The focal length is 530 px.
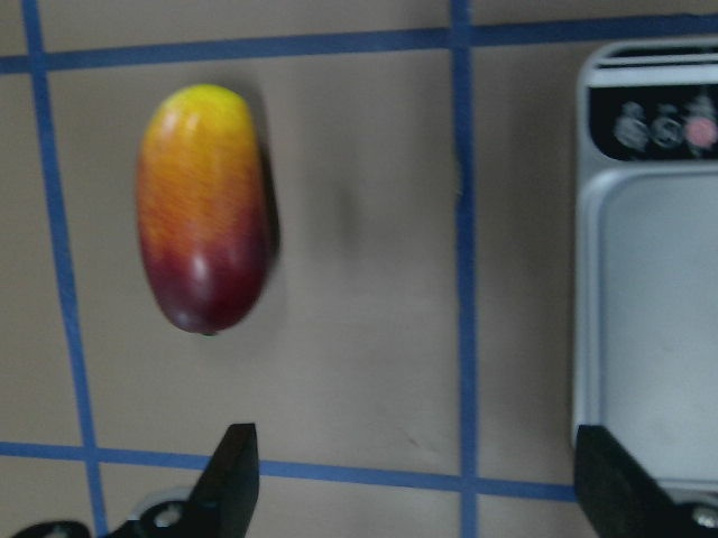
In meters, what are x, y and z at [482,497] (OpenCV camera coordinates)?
(0.068, 0.137, 0.312)

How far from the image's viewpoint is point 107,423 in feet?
1.11

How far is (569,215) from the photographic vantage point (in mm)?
273

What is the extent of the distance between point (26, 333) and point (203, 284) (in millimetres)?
165

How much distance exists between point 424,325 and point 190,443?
16.9 centimetres

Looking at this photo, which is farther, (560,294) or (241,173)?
(560,294)

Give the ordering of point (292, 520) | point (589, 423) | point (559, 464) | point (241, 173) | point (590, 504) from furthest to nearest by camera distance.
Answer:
1. point (292, 520)
2. point (559, 464)
3. point (589, 423)
4. point (241, 173)
5. point (590, 504)

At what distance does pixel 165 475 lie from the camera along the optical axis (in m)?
0.34

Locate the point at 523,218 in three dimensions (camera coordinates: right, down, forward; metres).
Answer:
(0.082, -0.026, 0.277)

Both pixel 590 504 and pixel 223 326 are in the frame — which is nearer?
pixel 590 504

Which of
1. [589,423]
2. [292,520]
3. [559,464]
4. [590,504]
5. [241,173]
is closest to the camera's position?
[590,504]

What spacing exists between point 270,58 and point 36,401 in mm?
266

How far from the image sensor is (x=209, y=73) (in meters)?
0.28

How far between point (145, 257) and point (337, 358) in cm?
12.0

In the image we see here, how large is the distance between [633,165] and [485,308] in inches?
4.04

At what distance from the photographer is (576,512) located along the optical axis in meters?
0.30

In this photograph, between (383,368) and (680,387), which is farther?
(383,368)

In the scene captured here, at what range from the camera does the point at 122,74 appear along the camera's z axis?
11.44 inches

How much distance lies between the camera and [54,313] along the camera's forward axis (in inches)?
12.84

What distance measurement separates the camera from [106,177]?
11.97 inches

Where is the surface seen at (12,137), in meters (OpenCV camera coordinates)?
(-0.208, -0.076, 0.306)

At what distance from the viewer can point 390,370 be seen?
30.4cm

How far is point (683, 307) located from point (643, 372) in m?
0.04
